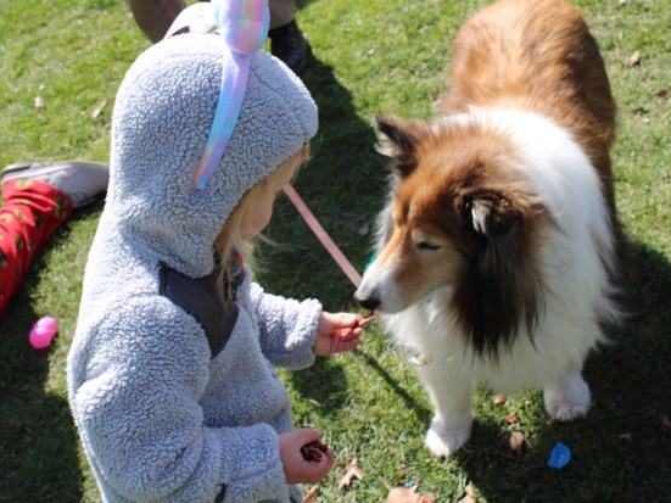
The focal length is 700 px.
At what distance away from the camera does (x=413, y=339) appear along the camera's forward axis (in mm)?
2780

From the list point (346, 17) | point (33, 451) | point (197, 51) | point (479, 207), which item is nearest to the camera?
point (197, 51)

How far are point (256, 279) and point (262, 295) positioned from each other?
164 centimetres

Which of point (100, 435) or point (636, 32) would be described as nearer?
point (100, 435)

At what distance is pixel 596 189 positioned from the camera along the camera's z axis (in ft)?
8.83

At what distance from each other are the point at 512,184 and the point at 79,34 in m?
5.60

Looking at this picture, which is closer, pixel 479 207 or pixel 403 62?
pixel 479 207

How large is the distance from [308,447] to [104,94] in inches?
186

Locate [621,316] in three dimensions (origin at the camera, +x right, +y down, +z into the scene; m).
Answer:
(1.21, 0.27, 2.96)

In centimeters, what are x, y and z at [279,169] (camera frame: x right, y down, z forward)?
(-13, -19, 167)

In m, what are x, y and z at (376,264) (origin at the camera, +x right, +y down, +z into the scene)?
(0.15, 0.05, 2.48)

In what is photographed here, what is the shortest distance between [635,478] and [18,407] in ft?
9.51

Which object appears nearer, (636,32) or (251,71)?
(251,71)

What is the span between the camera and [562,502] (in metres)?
2.73

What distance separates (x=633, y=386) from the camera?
3044 mm

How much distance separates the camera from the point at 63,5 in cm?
716

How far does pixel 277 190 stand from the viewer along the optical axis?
176 centimetres

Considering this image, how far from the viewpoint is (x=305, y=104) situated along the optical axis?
62.3 inches

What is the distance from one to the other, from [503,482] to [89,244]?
2.91m

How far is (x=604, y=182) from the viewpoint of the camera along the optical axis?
2962 millimetres

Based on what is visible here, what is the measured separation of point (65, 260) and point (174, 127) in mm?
3216

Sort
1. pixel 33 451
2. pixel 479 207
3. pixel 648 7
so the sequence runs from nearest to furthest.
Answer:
pixel 479 207
pixel 33 451
pixel 648 7

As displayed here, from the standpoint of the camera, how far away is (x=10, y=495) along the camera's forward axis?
3187 millimetres
